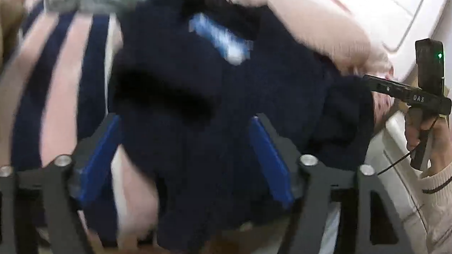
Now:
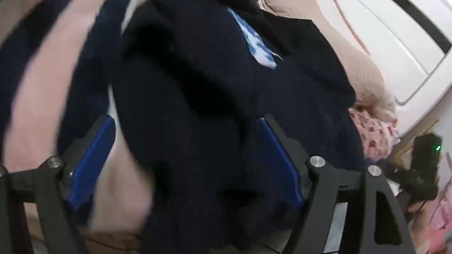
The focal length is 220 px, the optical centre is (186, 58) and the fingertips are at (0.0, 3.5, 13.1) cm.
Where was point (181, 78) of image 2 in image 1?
[165, 97]
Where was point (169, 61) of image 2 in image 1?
[151, 87]
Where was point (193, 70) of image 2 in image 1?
[174, 89]
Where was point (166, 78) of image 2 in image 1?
[152, 102]
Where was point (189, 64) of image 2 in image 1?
[168, 84]
